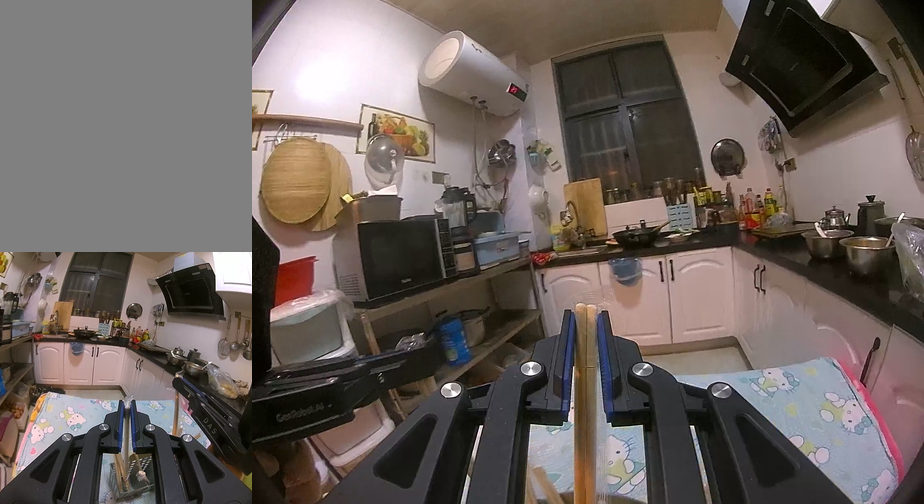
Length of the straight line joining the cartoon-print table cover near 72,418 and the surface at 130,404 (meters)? 0.411 m.
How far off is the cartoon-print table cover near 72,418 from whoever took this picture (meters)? 0.431 m.
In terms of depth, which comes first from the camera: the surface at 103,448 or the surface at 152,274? The surface at 103,448.
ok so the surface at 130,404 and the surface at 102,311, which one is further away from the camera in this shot The surface at 102,311.
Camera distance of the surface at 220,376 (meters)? 0.500 m.
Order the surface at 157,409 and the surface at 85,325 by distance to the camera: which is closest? The surface at 157,409.
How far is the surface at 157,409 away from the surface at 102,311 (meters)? 1.841 m.
